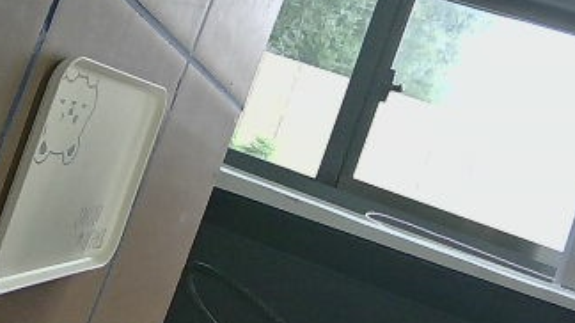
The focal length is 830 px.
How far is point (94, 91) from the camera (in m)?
0.808
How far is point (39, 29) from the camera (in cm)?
66.5
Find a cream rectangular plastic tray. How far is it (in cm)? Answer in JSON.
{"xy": [96, 125], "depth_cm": 83.5}
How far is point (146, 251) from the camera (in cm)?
116.0
